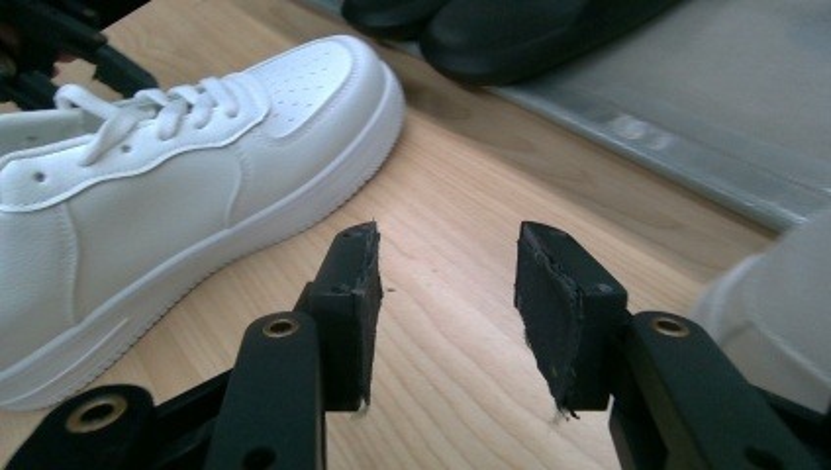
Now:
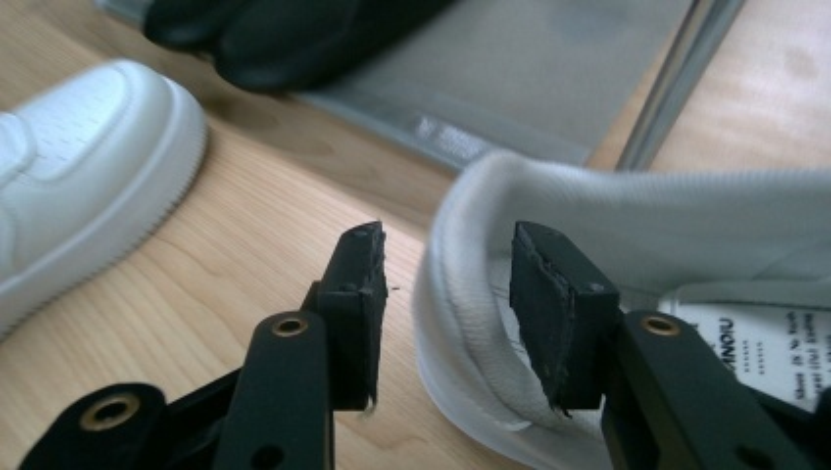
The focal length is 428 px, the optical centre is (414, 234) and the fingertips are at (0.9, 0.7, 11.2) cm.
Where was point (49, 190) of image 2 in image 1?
[276, 148]
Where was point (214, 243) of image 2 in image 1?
[406, 225]
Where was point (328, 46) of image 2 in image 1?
[547, 41]
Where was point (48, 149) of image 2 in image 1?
[280, 109]
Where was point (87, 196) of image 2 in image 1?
[304, 160]
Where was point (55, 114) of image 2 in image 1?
[285, 77]
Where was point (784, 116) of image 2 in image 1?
out of view
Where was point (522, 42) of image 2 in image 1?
[759, 56]
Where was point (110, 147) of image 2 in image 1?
[332, 115]
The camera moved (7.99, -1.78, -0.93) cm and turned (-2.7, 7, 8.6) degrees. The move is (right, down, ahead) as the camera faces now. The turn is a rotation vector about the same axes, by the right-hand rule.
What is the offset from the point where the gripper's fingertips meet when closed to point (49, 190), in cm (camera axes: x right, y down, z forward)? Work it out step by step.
Match in image 1: (276, 148)
Lens distortion: small
With the camera's turn undone = (276, 148) rotated by (2.7, -7, -8.6) degrees = (200, 149)
Parallax in x = 200 − 49 = 151 px
Pixels from centre = 200 − 414 = -214 px
Depth = (focal length × move right − pixels from centre × move ahead) ÷ parallax = (428 × 7.99 − (-214) × (-0.93)) ÷ 151 = (3419.72 − 199.02) ÷ 151 = 3220.7 ÷ 151 = 21.3 cm
Right of the camera ≈ -18.4 cm
Down from the camera ≈ -2.2 cm
From the fingertips = (right, down, depth) − fingertips = (-18.4, -2.2, 21.3) − (0.9, 0.7, 11.2) = (-19.3, -2.9, 10.1) cm
Is that point where the fingertips would close? no
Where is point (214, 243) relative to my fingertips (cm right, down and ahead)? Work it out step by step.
Match in image 1: (406, 225)
Lens distortion: small
With the camera's turn undone = (406, 225) rotated by (2.7, -7, -8.6) degrees = (351, 210)
Parallax in x = 351 − 214 = 137 px
Pixels from centre = 351 − 414 = -63 px
Depth = (focal length × move right − pixels from centre × move ahead) ÷ parallax = (428 × 7.99 − (-63) × (-0.93)) ÷ 137 = (3419.72 − 58.59) ÷ 137 = 3361.13 ÷ 137 = 24.5 cm
Right of the camera = (x − centre x) × depth ÷ focal length = (214 − 414) × 24.5 ÷ 428 = -11.4 cm
Down from the camera = (y − centre y) × depth ÷ focal length = (243 − 234) × 24.5 ÷ 428 = 0.5 cm
From the fingertips = (right, down, depth) − fingertips = (-11.4, 0.5, 24.5) − (0.9, 0.7, 11.2) = (-12.3, -0.2, 13.3) cm
Is that point where the fingertips would close? no
